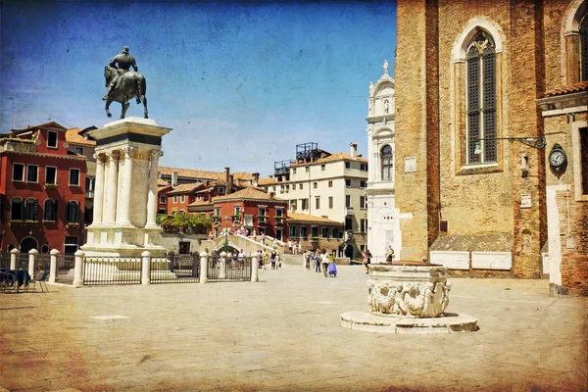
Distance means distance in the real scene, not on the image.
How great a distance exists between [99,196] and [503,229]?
58.3 ft

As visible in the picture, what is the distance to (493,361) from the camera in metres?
7.46

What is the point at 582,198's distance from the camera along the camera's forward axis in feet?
54.8

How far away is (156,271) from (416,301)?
15.7 meters

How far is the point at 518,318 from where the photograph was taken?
12.0 metres

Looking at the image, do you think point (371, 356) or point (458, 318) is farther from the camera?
point (458, 318)

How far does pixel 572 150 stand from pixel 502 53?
38.4 feet

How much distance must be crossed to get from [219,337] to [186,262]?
53.6 ft

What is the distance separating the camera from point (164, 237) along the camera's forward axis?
61938 mm

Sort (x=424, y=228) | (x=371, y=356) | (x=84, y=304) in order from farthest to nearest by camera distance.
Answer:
(x=424, y=228) > (x=84, y=304) > (x=371, y=356)

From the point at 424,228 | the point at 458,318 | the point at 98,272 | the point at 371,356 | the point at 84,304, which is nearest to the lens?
the point at 371,356

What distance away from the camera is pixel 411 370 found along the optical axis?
6.76 metres

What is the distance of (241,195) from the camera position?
70.7 m

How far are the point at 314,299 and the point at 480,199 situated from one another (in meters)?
13.3

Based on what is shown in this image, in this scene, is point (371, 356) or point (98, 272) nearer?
point (371, 356)

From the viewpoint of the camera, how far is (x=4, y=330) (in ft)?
31.5

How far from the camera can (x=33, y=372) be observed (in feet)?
21.1

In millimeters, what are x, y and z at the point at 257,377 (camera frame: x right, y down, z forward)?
(-391, 1934, 6344)

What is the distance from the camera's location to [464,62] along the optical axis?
1124 inches

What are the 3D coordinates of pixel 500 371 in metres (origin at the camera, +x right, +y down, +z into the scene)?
(2.36, 2.01, 6.82)

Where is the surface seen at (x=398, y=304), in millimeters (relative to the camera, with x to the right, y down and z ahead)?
(1788, 1855, 10211)

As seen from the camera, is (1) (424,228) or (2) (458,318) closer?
(2) (458,318)

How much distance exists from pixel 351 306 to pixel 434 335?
542cm
